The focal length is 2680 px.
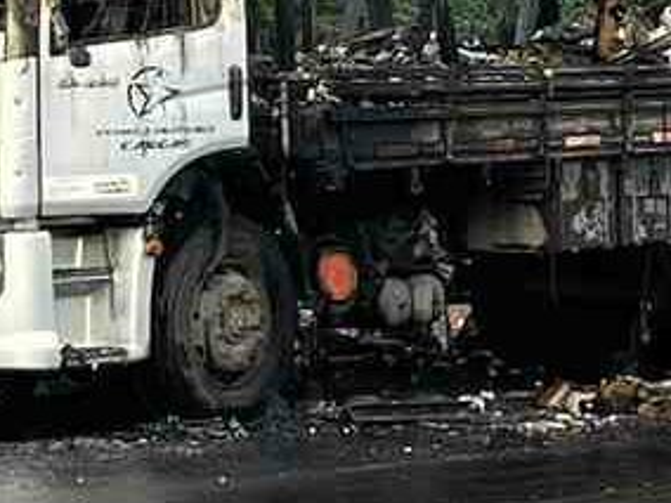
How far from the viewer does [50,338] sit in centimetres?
1312

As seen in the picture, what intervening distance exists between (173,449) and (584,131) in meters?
3.79

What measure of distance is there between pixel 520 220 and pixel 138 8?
3.15 meters

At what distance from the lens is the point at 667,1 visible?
58.3ft

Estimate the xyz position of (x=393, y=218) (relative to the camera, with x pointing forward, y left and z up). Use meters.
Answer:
(15.49, -0.33, 0.19)

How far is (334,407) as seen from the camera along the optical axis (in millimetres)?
14758

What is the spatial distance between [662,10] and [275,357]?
14.8 feet

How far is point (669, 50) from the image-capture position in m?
16.9

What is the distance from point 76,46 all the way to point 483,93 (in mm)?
2679

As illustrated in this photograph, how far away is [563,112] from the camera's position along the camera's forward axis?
605 inches

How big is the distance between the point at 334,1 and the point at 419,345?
10207 millimetres

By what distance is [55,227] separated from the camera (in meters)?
13.3

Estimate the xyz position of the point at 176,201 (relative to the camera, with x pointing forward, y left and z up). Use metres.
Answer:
(14.00, 0.83, 0.26)

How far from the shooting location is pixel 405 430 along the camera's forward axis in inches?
541

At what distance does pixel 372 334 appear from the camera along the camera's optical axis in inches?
618

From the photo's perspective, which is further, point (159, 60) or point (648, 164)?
point (648, 164)

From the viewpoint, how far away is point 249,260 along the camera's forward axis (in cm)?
1432

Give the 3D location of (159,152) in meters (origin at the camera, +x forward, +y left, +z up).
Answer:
(13.60, 0.89, 0.50)

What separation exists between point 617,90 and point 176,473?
4806mm
